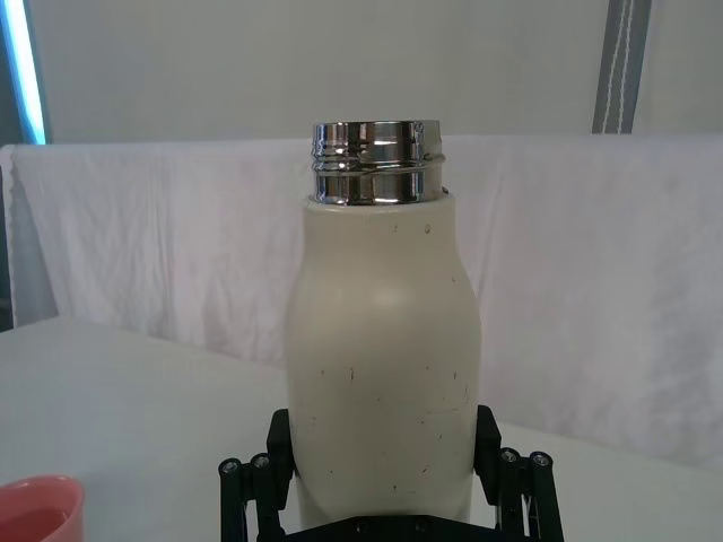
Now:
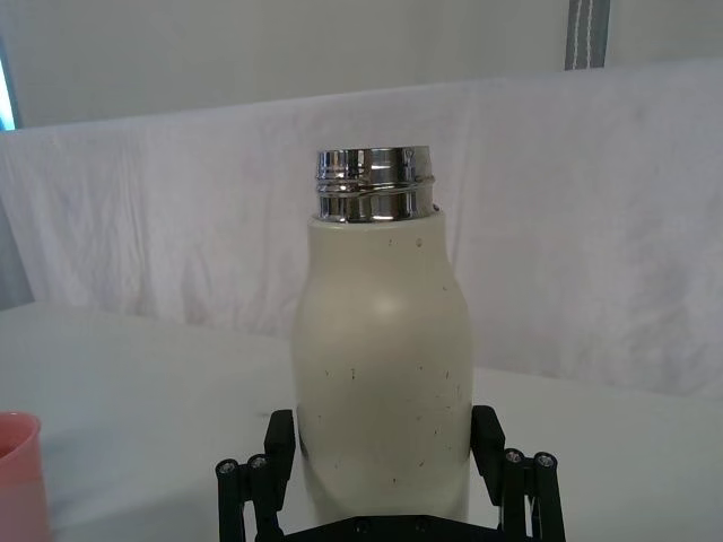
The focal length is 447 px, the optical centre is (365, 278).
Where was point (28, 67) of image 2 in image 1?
[61, 76]
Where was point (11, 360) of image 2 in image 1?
[40, 383]
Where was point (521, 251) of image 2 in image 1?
[543, 307]
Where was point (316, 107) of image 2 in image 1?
hidden
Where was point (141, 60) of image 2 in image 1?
[172, 77]
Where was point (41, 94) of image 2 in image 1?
[72, 103]
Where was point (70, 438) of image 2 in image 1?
[99, 479]
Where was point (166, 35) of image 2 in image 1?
[198, 55]
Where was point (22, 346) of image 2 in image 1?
[49, 366]
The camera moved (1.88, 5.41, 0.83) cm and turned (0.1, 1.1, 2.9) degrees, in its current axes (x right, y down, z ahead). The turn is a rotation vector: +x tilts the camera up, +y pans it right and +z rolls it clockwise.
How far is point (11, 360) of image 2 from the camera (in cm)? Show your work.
Match in image 1: (40, 383)
Lens distortion: small
Without the rotation = (40, 383) rotated by (-0.1, -1.1, -2.9) degrees = (32, 402)
Parallax in y = 402 - 360 = 42 px
Pixels from centre = 402 - 278 = 124 px
Depth = (focal length · move down - pixels from centre · move ahead) / parallax = (447 · 5.41 - 124 · 0.83) / 42 = (2418.27 - 102.92) / 42 = 2315.35 / 42 = 55.1 cm
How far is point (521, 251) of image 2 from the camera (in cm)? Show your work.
Match in image 1: (543, 307)
Lens distortion: small
Without the rotation = (543, 307) rotated by (-0.1, -1.1, -2.9) degrees = (534, 299)
Parallax in y = 299 - 251 = 48 px
Pixels from centre = 299 - 278 = 21 px
Depth = (focal length · move down - pixels from centre · move ahead) / parallax = (447 · 5.41 - 21 · 0.83) / 48 = (2418.27 - 17.43) / 48 = 2400.84 / 48 = 50.0 cm
